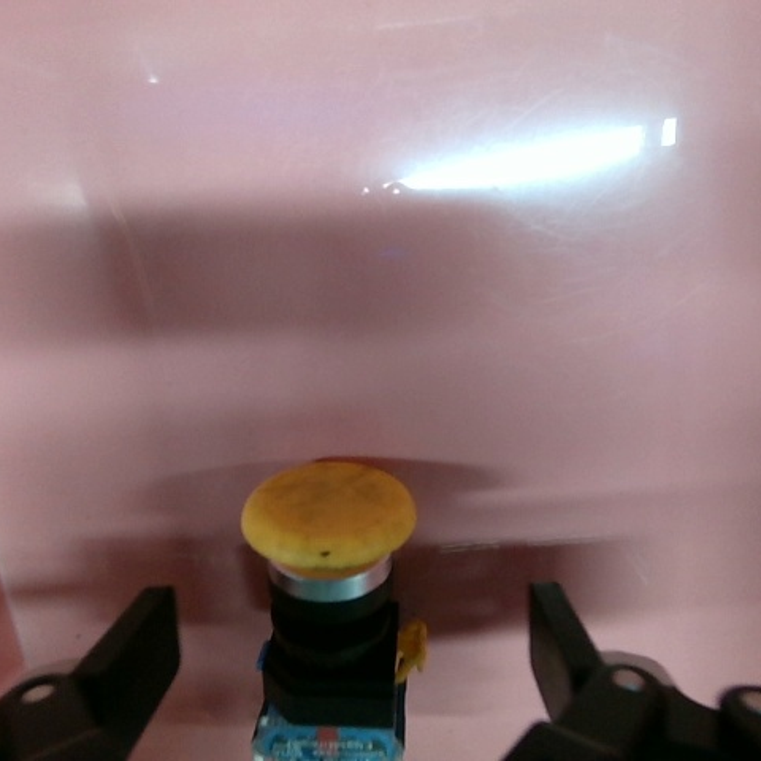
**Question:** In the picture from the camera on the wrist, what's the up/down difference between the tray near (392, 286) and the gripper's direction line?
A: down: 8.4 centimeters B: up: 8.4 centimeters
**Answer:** B: up: 8.4 centimeters

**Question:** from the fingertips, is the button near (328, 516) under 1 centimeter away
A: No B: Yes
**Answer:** A: No

